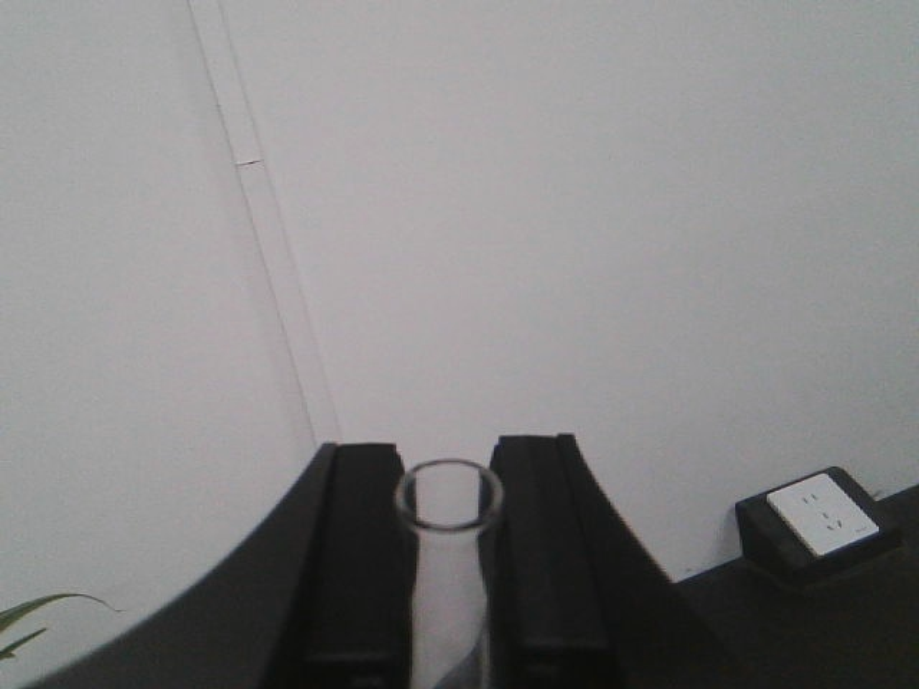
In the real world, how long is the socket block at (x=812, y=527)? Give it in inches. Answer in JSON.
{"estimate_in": 6.3}
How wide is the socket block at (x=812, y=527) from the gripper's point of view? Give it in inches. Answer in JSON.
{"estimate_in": 4.4}
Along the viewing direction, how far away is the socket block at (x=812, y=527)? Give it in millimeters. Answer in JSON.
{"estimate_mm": 806}
